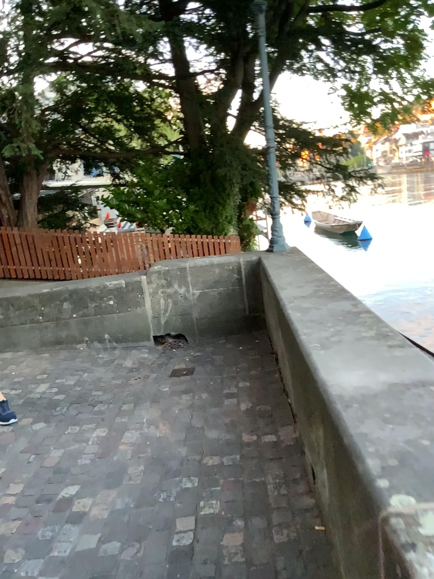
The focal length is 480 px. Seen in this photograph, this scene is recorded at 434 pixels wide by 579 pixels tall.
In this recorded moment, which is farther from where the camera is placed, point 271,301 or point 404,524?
point 271,301

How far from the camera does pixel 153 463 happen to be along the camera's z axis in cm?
263

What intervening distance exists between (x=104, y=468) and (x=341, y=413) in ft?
5.35

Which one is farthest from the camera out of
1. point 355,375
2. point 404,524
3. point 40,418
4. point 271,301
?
point 271,301

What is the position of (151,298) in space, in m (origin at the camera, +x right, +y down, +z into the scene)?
(-0.66, 0.16, 4.95)

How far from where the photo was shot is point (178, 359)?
4387 mm

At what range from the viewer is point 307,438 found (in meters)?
2.37

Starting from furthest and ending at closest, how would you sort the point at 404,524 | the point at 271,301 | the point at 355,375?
1. the point at 271,301
2. the point at 355,375
3. the point at 404,524

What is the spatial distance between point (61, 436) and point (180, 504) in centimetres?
116

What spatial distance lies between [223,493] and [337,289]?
1416 mm

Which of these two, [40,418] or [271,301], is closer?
[40,418]

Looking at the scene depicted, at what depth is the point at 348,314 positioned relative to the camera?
8.09ft

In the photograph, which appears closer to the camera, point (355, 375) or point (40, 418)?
point (355, 375)

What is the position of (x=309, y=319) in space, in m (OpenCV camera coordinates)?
(0.48, 0.18, 2.48)

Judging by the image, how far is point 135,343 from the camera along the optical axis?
16.3ft

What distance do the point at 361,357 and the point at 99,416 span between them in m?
2.08

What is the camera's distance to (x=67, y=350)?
4.86 m

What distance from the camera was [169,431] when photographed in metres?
2.99

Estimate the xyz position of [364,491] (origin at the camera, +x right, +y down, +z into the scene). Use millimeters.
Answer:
(358, 502, 1164)

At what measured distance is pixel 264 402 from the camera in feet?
10.8

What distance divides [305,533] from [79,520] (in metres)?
1.03

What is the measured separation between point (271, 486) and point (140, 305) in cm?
295

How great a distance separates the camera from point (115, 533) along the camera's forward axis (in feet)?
6.88
